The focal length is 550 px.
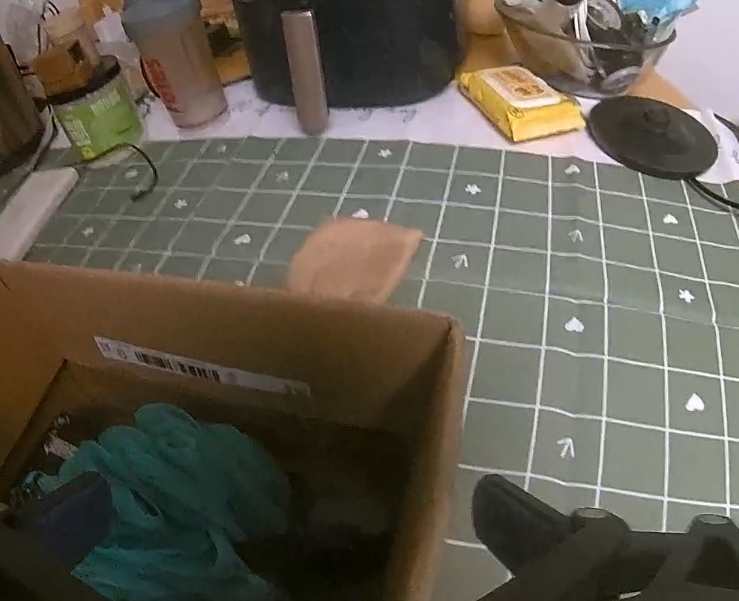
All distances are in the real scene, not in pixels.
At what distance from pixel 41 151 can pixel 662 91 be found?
86.1cm

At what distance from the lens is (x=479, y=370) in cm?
38.8

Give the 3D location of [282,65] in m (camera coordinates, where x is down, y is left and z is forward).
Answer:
(-0.276, 0.094, 0.614)

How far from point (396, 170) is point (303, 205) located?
0.10 meters

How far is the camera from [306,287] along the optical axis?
17.49 inches

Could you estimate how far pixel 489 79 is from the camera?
594 millimetres

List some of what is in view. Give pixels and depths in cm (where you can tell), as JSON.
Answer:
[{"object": "open cardboard box", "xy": [228, 318], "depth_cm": 24.2}, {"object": "teal mesh bath pouf", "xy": [183, 468]}, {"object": "folded tan cloth", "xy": [355, 258], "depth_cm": 46.1}]

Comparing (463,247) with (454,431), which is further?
(463,247)

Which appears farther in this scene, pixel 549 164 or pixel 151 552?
pixel 549 164

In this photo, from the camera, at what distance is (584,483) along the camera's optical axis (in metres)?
0.32

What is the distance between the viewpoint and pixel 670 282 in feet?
1.38

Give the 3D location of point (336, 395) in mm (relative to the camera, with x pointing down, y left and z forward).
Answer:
(43, 15, 257)

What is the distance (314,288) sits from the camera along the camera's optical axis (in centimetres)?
44.3

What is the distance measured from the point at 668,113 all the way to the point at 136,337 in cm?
58.8

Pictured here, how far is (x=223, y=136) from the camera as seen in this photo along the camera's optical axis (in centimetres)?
64.0

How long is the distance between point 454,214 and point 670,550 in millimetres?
439

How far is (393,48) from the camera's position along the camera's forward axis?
57.0 centimetres

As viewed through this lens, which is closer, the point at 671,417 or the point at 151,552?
the point at 151,552
